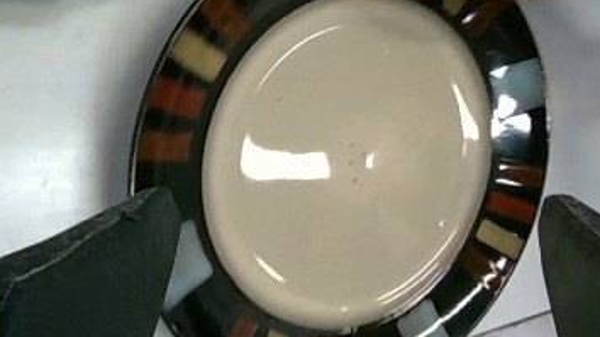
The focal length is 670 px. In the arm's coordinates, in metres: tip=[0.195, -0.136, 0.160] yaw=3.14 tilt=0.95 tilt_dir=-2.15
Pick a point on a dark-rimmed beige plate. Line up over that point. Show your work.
Dark-rimmed beige plate: pixel (343, 160)
Spot straight below the gripper: (165, 141)
Error right in the image ≈ 0.092 m
Error up in the image ≈ -0.020 m
Image right, in the arm's axes = (cos(yaw), sin(yaw)) = (cos(3.14), sin(3.14)) = (-1.000, 0.002)
Image up, in the arm's axes = (-sin(yaw), cos(yaw)) = (-0.002, -1.000)
Move = error right × image right + error up × image up = 0.092 × (-1.000, 0.002) + (-0.020) × (-0.002, -1.000) = (-0.092, 0.020) m
Goal = tip + move = (0.195, -0.136) + (-0.092, 0.020) = (0.103, -0.116) m
Distance to move = √((-0.092)² + 0.020²) = 0.094 m
Lined up to begin with (within 0.02 m)? 0.094 ≥ 0.02, so no
